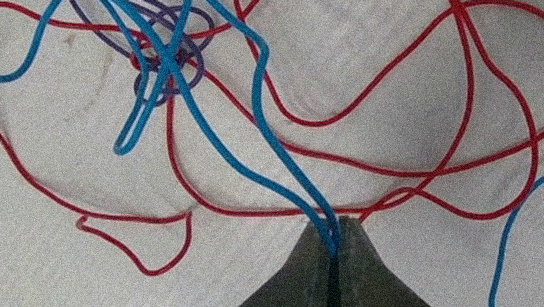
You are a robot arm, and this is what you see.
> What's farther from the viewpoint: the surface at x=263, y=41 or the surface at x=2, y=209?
the surface at x=2, y=209
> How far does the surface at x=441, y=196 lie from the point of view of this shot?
20.0 cm
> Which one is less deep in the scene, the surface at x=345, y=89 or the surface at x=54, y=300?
the surface at x=345, y=89
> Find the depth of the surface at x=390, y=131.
20.0 cm
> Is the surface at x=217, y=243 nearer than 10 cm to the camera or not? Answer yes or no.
no
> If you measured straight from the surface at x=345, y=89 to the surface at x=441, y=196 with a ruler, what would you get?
5.0 cm
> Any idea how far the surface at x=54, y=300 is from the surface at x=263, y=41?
14.3 cm
